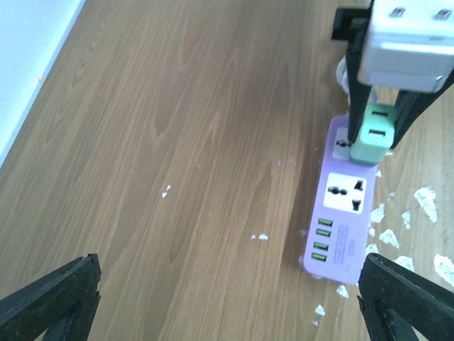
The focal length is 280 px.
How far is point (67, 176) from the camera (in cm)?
36.2
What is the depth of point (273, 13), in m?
0.389
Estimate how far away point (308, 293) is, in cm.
26.0
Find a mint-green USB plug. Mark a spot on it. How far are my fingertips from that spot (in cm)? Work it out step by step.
Where the fingertips would meet: pixel (228, 273), depth ≈ 9.5 cm
Mint-green USB plug: pixel (374, 141), depth ≈ 22.2 cm
Forward = object depth − fingertip depth = 22.2 − 9.5 = 12.7 cm
Right of the fingertips ≈ 11.8 cm
Down from the fingertips ≈ -6.0 cm
Distance = √(forward² + right² + down²) = √(12.7² + 11.8² + (-6.0)²) = 18.3 cm
